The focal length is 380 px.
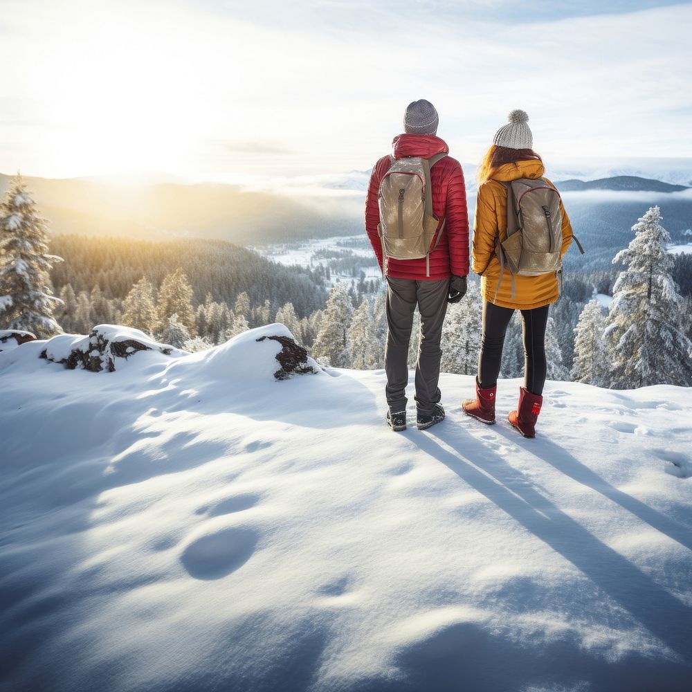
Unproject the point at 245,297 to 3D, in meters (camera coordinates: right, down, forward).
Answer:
(-18.45, -8.94, 70.38)

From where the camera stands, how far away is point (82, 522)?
294cm

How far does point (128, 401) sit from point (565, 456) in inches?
204

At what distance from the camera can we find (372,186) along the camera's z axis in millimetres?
3447

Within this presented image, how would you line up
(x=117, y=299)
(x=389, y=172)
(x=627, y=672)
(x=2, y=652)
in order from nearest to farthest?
(x=627, y=672)
(x=2, y=652)
(x=389, y=172)
(x=117, y=299)

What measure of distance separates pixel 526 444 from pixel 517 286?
135cm

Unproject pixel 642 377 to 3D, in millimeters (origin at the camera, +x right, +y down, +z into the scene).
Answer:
(12338, 1310, 15977)

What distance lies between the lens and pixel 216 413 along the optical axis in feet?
15.5

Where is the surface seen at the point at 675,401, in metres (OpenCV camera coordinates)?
(3.81, 0.64, 4.43)

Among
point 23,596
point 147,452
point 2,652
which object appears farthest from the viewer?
point 147,452

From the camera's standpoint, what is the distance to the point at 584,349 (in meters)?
27.3

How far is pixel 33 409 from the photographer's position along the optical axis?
5.29 m

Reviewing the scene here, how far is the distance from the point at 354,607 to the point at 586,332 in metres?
30.6

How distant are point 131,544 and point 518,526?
2453 mm

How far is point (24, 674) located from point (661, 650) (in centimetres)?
266

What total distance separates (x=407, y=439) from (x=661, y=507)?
1.78 m

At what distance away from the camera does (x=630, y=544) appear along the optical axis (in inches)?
81.7

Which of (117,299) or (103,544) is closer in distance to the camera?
(103,544)

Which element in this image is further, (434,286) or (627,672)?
(434,286)

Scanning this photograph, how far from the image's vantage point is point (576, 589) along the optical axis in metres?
1.79

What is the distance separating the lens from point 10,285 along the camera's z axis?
1742 cm

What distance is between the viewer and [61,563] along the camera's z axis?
2418mm

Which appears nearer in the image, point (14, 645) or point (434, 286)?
point (14, 645)
